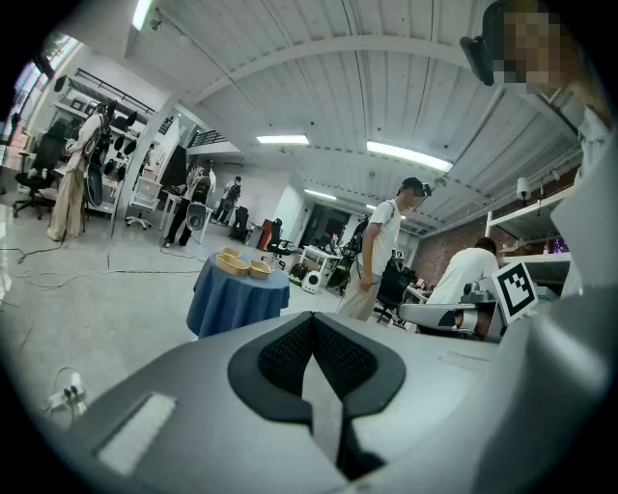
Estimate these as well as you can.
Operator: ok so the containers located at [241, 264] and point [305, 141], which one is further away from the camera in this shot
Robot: Point [305, 141].
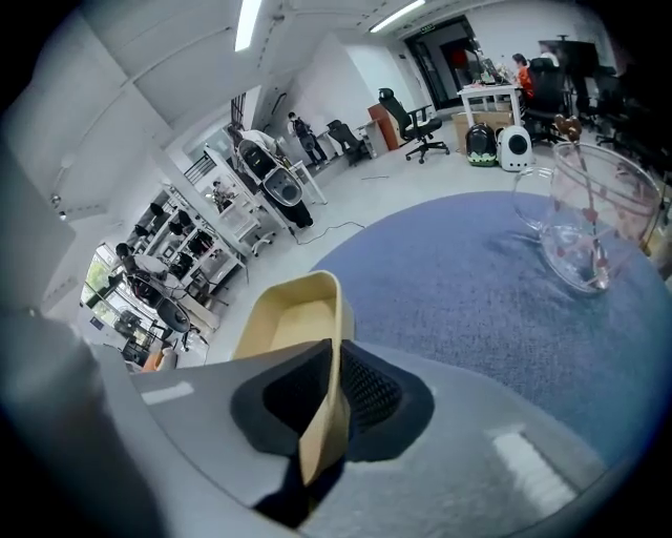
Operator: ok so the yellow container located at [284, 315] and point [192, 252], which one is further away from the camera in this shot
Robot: Point [192, 252].
